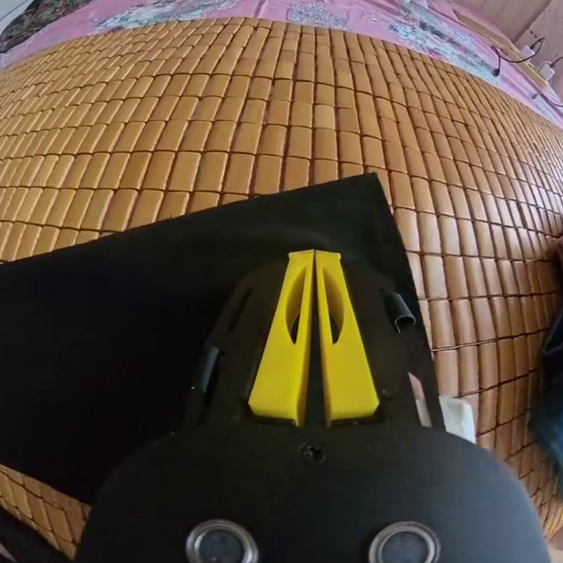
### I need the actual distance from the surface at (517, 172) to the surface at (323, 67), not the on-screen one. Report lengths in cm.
30.2 cm

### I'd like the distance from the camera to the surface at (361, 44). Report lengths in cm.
27.6 cm

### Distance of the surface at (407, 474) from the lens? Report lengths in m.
0.040 m

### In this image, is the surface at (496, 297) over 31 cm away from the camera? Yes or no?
no

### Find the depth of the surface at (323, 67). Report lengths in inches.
9.7 in

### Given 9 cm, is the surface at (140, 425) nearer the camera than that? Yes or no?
no

